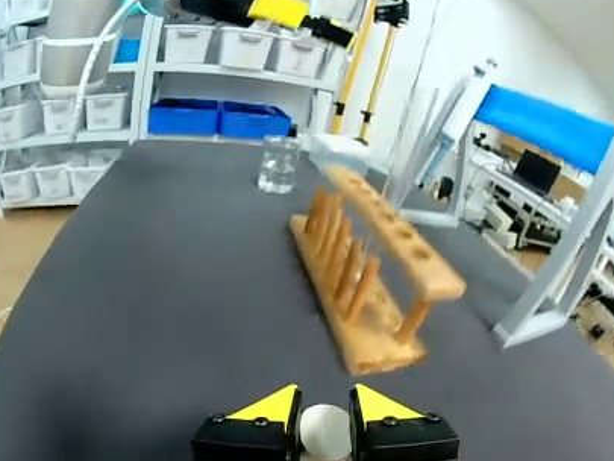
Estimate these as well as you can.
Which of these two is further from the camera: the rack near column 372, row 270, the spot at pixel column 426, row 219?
spot at pixel column 426, row 219
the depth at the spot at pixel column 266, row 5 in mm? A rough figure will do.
195
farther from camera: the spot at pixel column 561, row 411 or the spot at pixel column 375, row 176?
spot at pixel column 375, row 176
